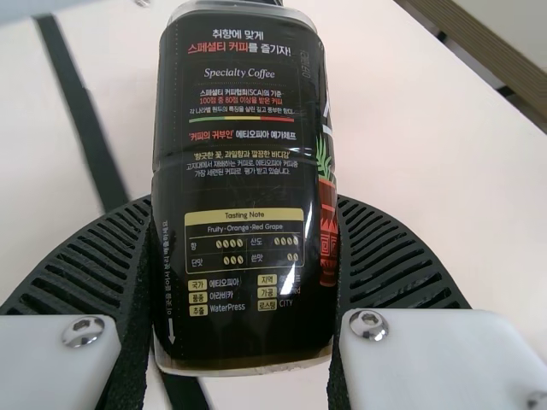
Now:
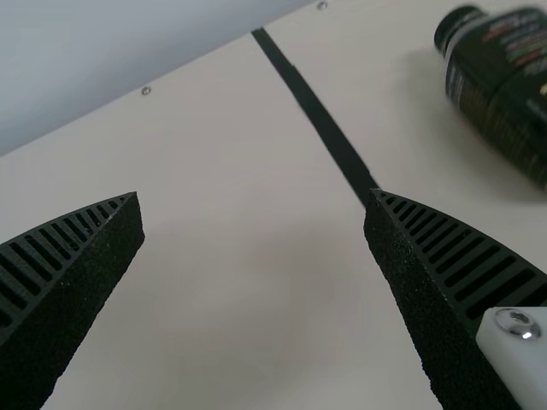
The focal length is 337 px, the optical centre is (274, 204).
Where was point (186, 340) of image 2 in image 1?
out of view
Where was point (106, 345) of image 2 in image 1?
out of view
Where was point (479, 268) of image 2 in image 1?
on the gripper
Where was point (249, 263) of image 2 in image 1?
out of view
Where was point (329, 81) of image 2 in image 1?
[133, 125]
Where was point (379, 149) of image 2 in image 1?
hidden
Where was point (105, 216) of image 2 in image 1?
on the gripper
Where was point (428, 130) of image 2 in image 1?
hidden
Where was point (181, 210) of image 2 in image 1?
out of view
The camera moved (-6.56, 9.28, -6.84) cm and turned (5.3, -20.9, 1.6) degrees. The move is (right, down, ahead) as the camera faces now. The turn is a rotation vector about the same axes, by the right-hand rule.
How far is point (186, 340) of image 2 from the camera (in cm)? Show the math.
In image 1: out of view, so can't triangulate
Depth by eye ≈ 24.1 cm
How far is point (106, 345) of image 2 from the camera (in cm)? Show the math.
In image 1: out of view, so can't triangulate
Depth by eye ≈ 25.8 cm
